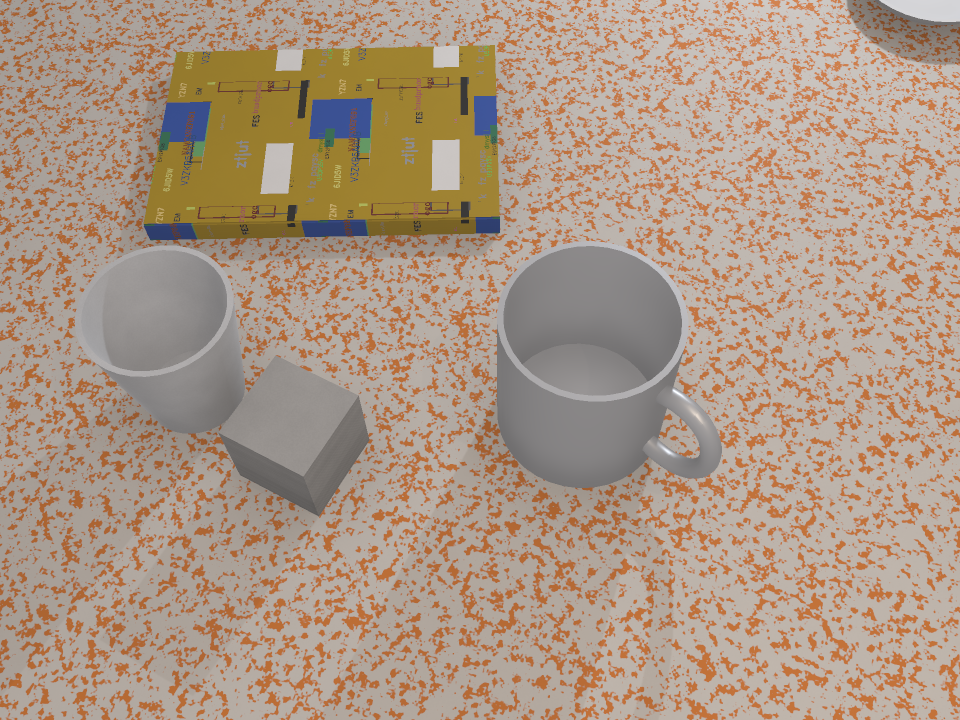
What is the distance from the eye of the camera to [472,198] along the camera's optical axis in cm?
62.0

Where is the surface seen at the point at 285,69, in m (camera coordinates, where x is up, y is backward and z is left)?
(0.188, -0.677, 0.126)

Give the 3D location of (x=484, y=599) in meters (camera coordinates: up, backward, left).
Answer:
(-0.117, -0.510, -0.002)

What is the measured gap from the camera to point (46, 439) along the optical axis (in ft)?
1.834

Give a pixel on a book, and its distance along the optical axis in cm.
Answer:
[328,144], 64.3 cm

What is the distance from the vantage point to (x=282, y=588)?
0.515 metres

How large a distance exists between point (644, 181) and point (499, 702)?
32.5 cm

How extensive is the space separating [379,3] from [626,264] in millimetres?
331

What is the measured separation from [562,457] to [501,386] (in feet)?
0.151

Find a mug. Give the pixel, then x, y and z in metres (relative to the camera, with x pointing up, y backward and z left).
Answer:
(594, 348), at (0.006, -0.577, -0.063)

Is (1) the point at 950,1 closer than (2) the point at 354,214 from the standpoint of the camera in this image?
No

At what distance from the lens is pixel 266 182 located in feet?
2.062

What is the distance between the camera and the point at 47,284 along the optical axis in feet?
2.004

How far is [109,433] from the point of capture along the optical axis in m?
0.560

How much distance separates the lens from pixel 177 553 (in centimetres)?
52.5

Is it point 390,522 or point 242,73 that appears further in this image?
point 242,73

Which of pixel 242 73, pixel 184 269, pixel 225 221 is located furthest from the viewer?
pixel 242 73

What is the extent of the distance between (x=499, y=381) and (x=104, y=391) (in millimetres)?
224

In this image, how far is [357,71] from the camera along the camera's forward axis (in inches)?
26.57
